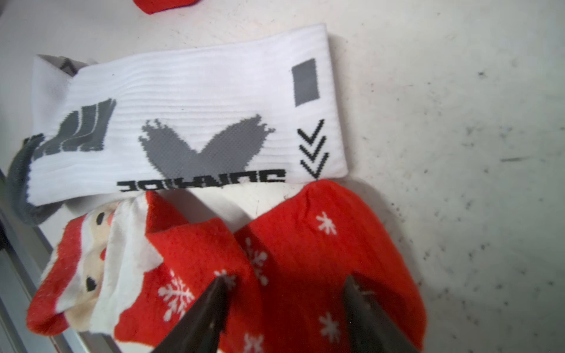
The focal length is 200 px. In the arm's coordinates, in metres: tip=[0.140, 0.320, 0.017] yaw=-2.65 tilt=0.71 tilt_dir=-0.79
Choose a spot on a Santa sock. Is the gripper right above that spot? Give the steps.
Santa sock: at (321, 250)
Going straight down, the gripper lands at: (284, 287)
Error right in the picture ≈ 0.018 m
Error up in the picture ≈ 0.017 m
Picture right, in the arm's axes = (cos(yaw), sin(yaw)) = (cos(-2.65), sin(-2.65)) = (-0.882, -0.472)
Picture up, in the arm's axes = (-sin(yaw), cos(yaw)) = (0.472, -0.882)
Move = error right × picture right + error up × picture up = 0.018 × (-0.882, -0.472) + 0.017 × (0.472, -0.882) = (-0.008, -0.023) m
Goal = tip + move = (0.140, 0.320) + (-0.008, -0.023) = (0.132, 0.297) m
Distance to move = √((-0.008)² + (-0.023)²) = 0.024 m
Lined up (within 0.02 m)? 0.024 ≥ 0.02, so no
